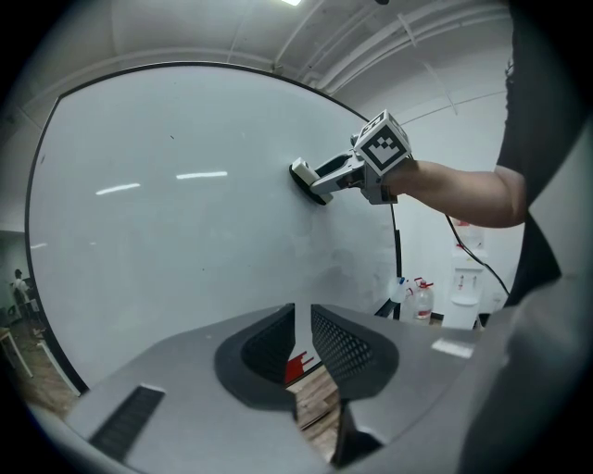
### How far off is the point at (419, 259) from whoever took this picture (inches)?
Approximately 47.4 in

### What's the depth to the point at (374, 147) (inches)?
Approximately 6.8 in

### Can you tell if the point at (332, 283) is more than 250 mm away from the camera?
Yep

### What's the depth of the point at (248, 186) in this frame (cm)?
Approximately 25.7 cm

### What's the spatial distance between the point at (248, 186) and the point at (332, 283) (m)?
Approximately 0.314 m

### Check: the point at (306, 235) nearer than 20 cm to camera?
Nope

